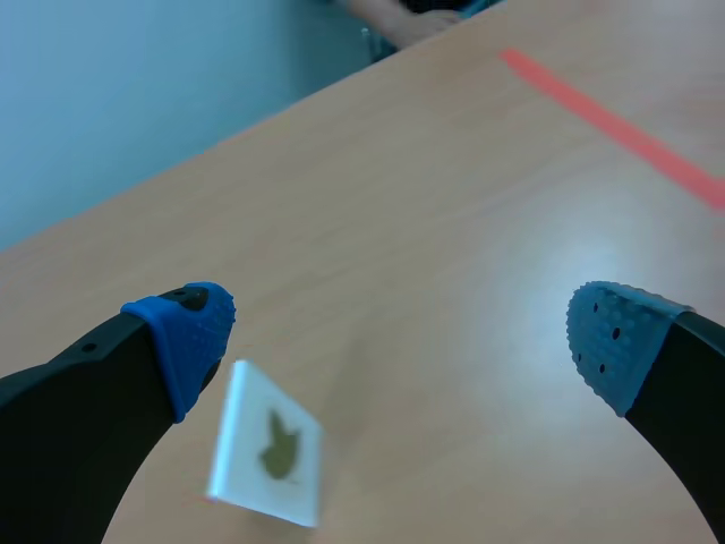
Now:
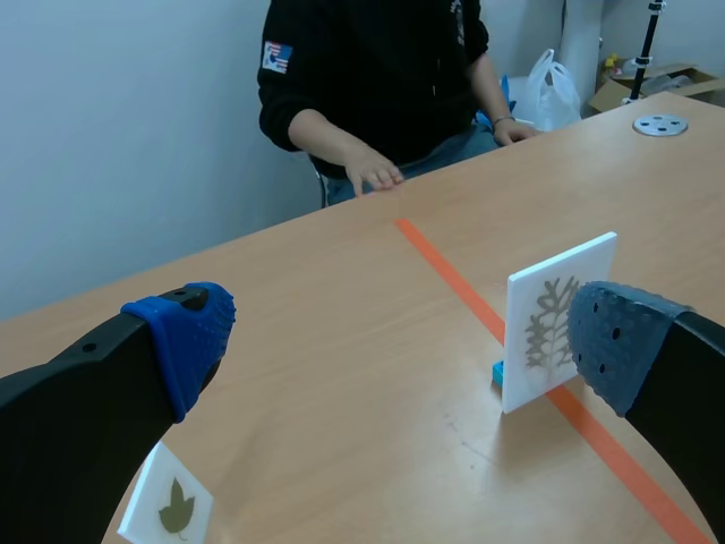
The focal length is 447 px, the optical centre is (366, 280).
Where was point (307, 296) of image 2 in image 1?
[392, 163]
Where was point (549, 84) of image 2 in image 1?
out of view
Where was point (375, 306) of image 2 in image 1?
[488, 164]
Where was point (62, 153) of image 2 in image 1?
[65, 38]
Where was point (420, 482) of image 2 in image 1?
hidden
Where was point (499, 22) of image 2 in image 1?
out of view
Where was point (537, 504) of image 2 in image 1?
out of view
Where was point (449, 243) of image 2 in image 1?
[575, 69]
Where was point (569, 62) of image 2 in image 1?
out of view
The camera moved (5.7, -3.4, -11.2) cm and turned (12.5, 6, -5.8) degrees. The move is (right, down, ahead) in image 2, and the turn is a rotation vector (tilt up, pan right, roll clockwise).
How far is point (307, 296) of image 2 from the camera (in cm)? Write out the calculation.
In image 1: (392, 163)
Lens distortion: small
Corrected for the turn = (392, 163) rotated by (-12.5, -6, 5.8) degrees = (351, 264)
Parallax in x = 351 - 307 = 44 px
Pixels from centre = 351 - 366 = -15 px
Depth = (focal length * move right - pixels from centre * move ahead) / parallax = (447 * 5.7 - (-15) * (-11.2)) / 44 = (2547.9 - 168) / 44 = 2379.9 / 44 = 54.1 cm
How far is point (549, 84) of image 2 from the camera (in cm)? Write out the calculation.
In image 1: out of view, so can't triangulate
Depth: about 182.4 cm
